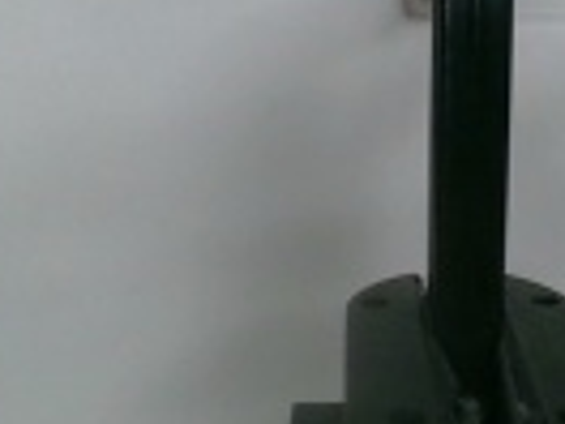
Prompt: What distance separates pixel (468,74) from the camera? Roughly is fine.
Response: Approximately 9 centimetres

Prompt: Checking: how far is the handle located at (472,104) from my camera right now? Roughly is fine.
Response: Approximately 9 centimetres

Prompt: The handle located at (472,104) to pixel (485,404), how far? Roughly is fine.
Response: Approximately 3 centimetres

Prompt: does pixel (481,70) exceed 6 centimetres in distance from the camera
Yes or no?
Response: Yes

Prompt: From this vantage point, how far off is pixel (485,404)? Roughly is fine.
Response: Approximately 9 centimetres

